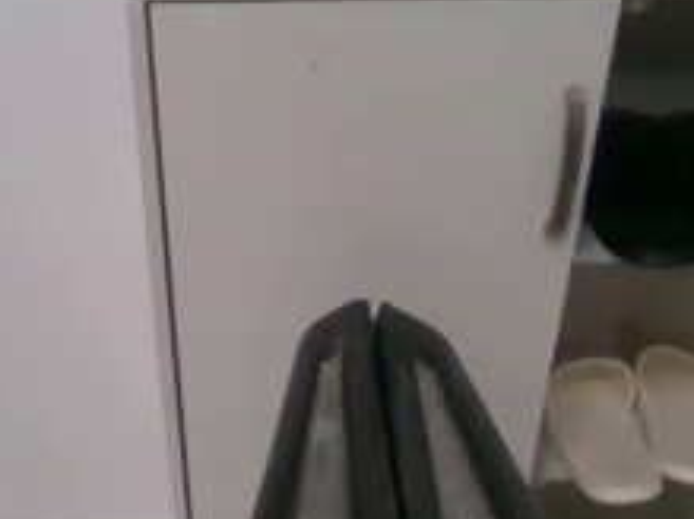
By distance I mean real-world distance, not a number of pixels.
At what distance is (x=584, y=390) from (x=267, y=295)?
407 mm

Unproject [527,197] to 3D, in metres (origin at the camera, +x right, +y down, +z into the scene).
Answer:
(0.109, -0.036, 0.656)

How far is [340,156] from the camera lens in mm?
622

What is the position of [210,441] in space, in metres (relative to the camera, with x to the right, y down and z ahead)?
(-0.097, 0.128, 0.718)

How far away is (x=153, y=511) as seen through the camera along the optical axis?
3.704 ft

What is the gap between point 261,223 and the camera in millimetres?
635

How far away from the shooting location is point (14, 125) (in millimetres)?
898

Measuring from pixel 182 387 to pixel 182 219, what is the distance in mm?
125

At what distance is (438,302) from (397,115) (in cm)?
13.5

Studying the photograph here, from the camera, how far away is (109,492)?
1122 millimetres

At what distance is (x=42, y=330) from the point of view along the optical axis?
100.4 cm

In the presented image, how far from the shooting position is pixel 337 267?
2.167 ft

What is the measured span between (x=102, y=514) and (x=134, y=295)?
30.8cm

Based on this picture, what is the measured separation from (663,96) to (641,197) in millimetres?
179

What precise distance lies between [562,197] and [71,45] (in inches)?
17.37

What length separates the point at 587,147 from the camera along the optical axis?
64.2 centimetres

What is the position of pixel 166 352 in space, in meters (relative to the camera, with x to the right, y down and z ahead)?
(-0.117, 0.061, 0.661)

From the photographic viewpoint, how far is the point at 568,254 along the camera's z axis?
0.68m
